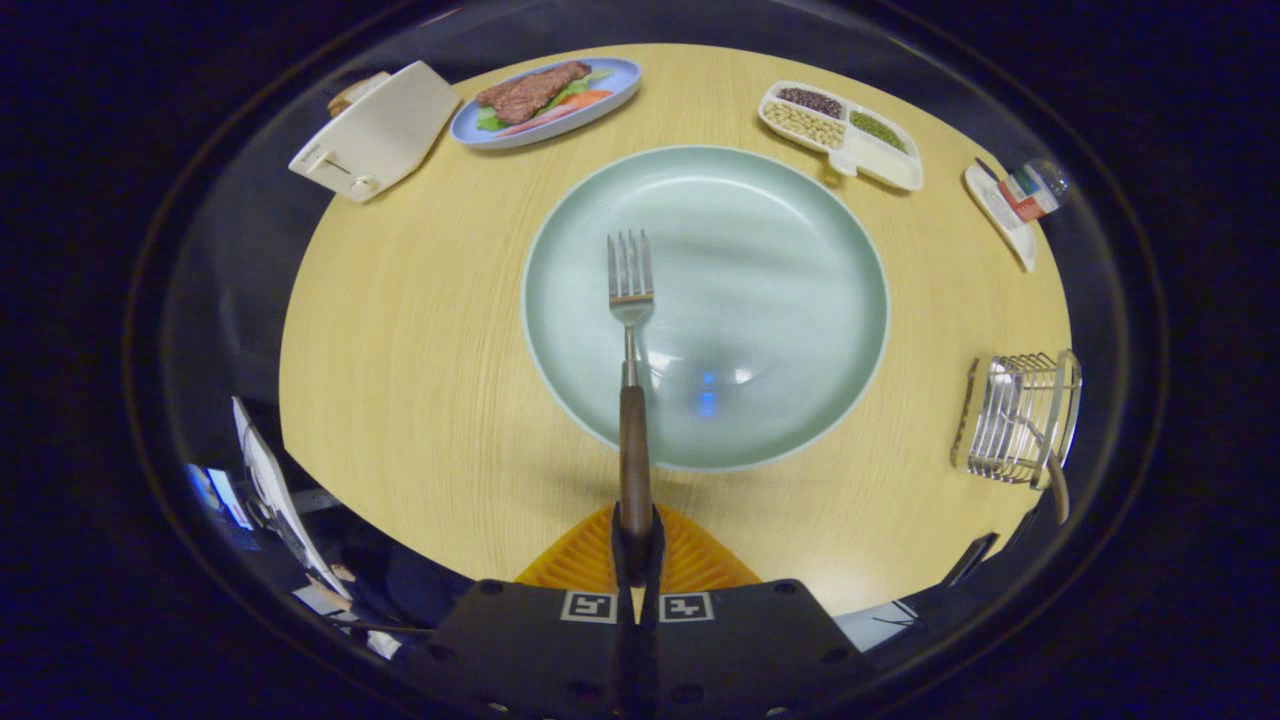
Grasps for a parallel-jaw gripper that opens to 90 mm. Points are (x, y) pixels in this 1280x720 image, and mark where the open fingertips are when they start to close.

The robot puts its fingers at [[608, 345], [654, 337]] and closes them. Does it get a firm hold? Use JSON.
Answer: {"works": true}

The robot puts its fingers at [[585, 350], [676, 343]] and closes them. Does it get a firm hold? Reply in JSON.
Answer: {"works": true}

